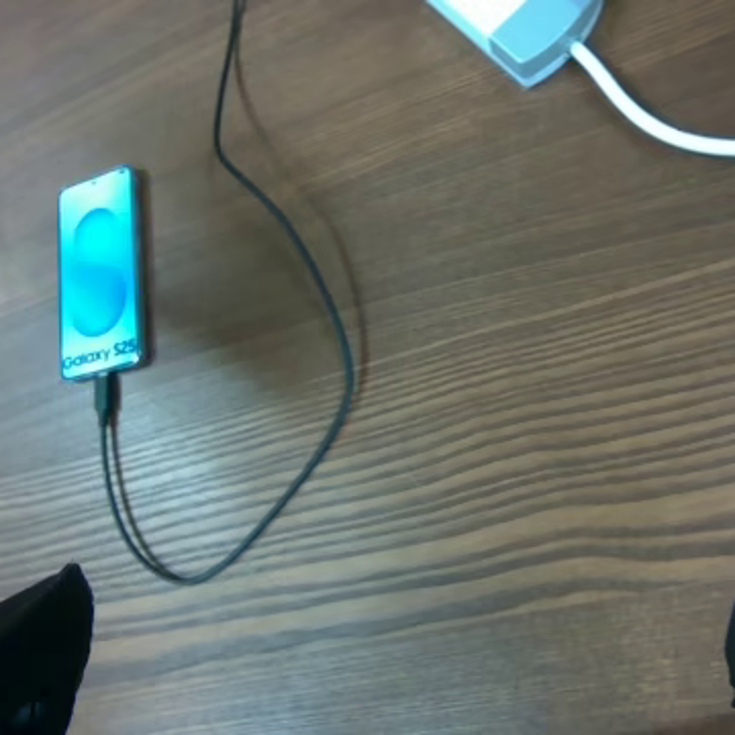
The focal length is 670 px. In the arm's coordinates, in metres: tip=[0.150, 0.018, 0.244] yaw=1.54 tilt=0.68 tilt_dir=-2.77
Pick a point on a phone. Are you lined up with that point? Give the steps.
Phone: at (101, 248)
Where the gripper would land if lowered straight down: (562, 524)
Error right in the image: about -0.307 m
Error up in the image: about 0.179 m
Image right, in the arm's axes = (cos(yaw), sin(yaw)) = (cos(1.54), sin(1.54)) = (0.031, 1.000)
Image up, in the arm's axes = (-sin(yaw), cos(yaw)) = (-1.000, 0.031)
Move = error right * image right + error up * image up = -0.307 * (0.031, 1.000) + 0.179 * (-1.000, 0.031) = (-0.189, -0.301) m
New position = tip + move = (0.150, 0.018) + (-0.189, -0.301) = (-0.039, -0.283) m
Length of the move = sqrt((-0.189)^2 + (-0.301)^2) = 0.355 m
Lined up (within 0.02 m)? 0.355 >= 0.02, so no
